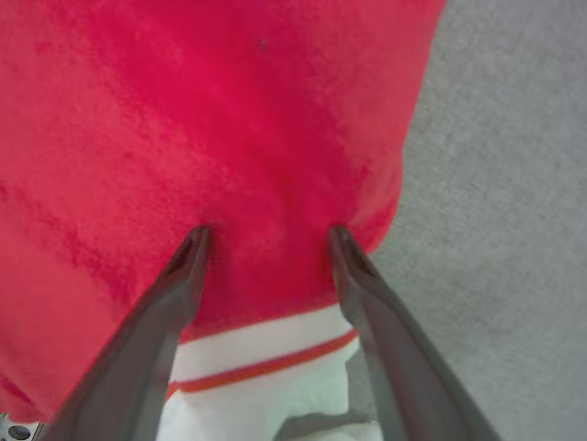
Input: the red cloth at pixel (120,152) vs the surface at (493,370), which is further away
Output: the surface at (493,370)
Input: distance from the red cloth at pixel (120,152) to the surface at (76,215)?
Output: 2.7 centimeters
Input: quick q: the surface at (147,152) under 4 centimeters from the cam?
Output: no
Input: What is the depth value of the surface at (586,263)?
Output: 14.1 centimeters
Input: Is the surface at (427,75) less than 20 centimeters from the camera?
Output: yes
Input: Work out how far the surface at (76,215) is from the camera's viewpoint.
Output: 9.3 centimeters
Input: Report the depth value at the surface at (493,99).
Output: 11.2 centimeters
